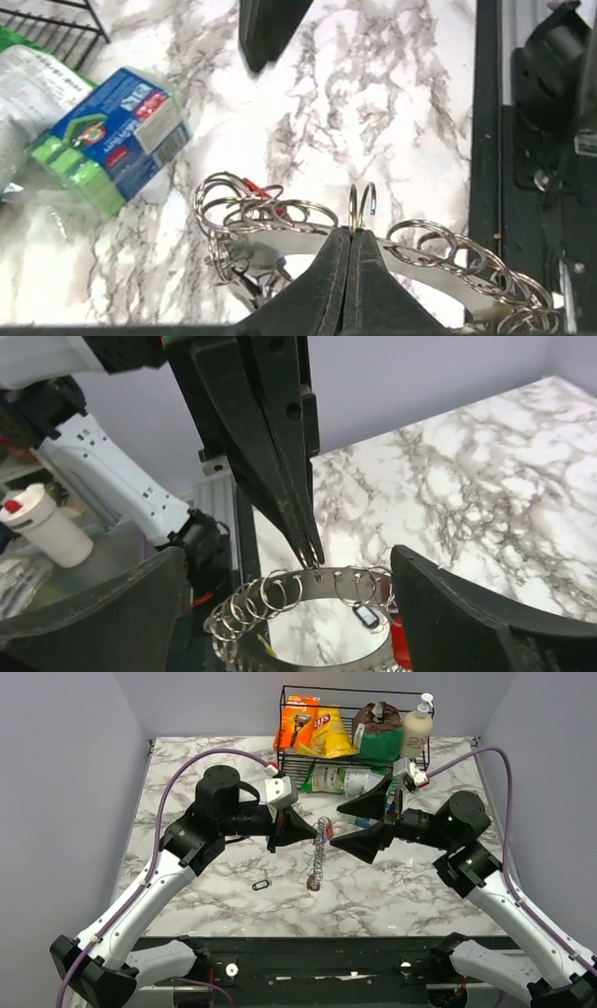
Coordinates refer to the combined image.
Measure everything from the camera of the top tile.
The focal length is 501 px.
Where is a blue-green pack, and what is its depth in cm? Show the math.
Location: (118, 133)
Endpoints: (69, 185), (166, 88)
Size in pixels = sqrt((166 - 69)^2 + (185 - 88)^2) = 137 px
True size: about 11.9 cm
Distance from the camera = focal length * true size / size in pixels = 501 * 11.9 / 137 = 43.5 cm
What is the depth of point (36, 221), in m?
0.47
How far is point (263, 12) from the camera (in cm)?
13.4
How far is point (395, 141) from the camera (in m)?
0.55
